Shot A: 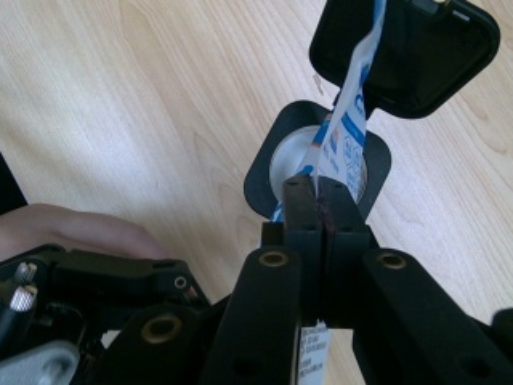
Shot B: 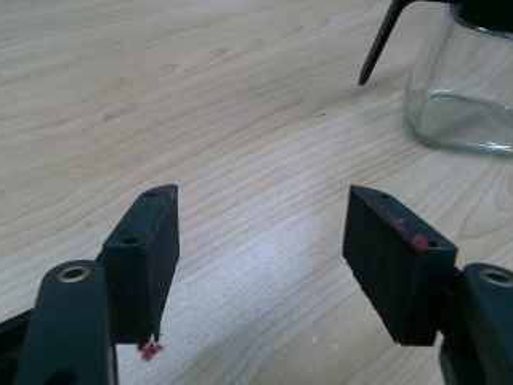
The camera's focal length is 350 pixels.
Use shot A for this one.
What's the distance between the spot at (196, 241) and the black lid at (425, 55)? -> Close to 205 millimetres.
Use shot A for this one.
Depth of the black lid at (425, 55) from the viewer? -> Close to 150 millimetres.
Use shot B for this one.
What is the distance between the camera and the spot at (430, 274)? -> Somewhere near 76 millimetres.
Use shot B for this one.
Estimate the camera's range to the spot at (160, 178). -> 258 millimetres.
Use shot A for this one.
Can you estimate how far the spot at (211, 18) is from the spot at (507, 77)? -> About 259 millimetres, straight-line.
